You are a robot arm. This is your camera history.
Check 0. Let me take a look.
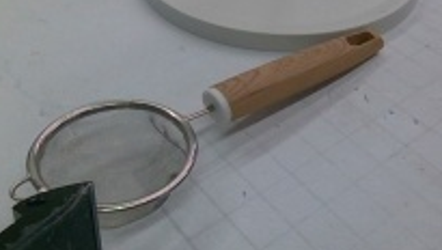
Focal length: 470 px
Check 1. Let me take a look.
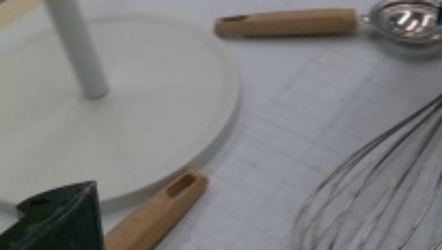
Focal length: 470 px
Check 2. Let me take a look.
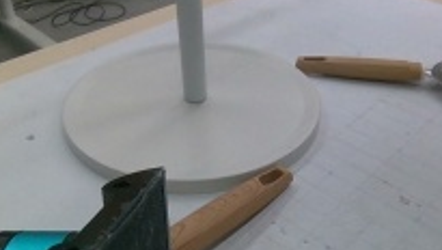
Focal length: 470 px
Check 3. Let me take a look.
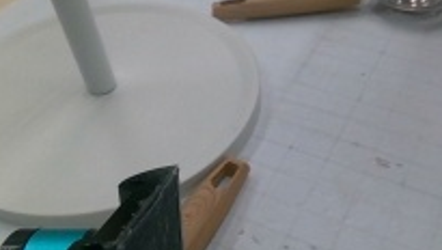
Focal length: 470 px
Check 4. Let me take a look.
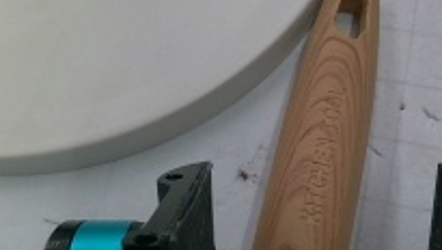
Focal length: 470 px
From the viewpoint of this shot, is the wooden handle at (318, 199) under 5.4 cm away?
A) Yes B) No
B

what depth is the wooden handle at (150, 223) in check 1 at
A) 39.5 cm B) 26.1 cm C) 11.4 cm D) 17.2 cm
B

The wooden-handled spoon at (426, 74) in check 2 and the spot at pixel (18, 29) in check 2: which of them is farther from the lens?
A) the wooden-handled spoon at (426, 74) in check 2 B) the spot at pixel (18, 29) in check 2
B

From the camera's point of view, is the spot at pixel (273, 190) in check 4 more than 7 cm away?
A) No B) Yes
B

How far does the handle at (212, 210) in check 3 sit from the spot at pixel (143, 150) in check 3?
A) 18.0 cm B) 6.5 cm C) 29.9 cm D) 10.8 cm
B

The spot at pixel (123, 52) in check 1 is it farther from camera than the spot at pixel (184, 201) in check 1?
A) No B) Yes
B

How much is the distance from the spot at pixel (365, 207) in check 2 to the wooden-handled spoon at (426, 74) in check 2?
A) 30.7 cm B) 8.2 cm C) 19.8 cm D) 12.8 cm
C

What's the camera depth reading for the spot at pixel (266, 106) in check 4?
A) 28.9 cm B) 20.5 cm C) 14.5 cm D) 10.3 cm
C

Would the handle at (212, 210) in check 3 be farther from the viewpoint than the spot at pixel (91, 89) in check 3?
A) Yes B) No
B

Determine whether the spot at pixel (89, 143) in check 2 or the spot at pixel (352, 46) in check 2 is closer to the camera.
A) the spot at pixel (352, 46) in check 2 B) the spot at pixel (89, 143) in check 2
B

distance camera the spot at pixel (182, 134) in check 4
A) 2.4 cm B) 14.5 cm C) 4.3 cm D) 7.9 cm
B

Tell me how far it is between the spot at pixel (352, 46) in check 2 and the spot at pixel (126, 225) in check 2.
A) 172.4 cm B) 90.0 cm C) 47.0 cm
C

